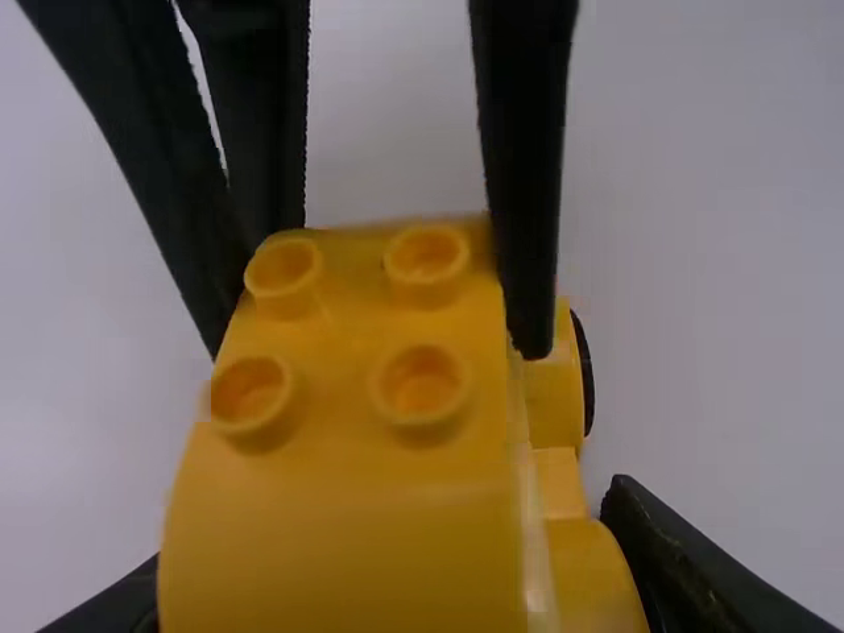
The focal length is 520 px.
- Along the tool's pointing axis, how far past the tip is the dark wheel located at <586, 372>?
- 1.3 cm
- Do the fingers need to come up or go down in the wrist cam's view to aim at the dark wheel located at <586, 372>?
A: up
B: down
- A
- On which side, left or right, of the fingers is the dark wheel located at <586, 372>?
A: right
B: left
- A
